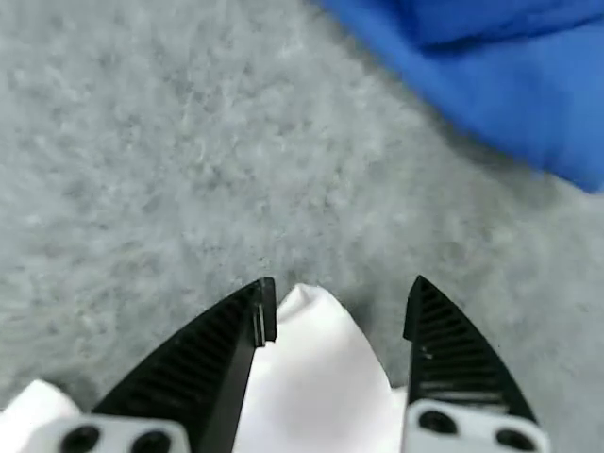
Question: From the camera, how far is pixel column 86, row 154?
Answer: Maybe 0.13 metres.

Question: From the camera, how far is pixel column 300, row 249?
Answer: Maybe 0.15 metres.

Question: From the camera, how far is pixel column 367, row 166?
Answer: Maybe 0.15 metres.

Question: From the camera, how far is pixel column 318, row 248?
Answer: Maybe 0.15 metres.

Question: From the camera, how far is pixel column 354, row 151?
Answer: Maybe 0.15 metres.

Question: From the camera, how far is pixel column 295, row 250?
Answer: Maybe 0.15 metres.

